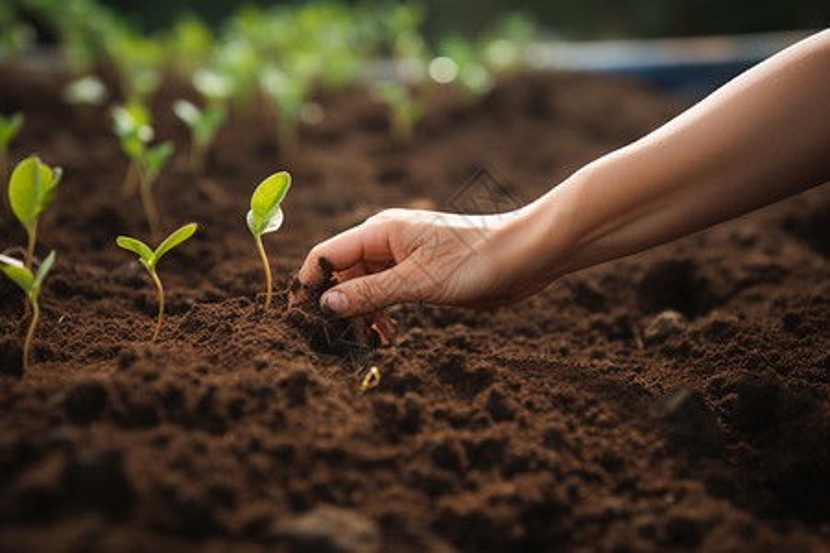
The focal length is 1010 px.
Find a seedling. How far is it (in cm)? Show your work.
Pixel: (141, 157)
Endpoints: (131, 102), (155, 238)
Size in the image = √((155 - 131)² + (238 - 102)²) = 138 px
True size ≈ 10.0 cm
Depth = focal length · true size / size in the image = 1010 · 10.0 / 138 = 73.2 cm
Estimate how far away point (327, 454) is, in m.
0.46
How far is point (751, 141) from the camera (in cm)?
52.4
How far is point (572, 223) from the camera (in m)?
0.54
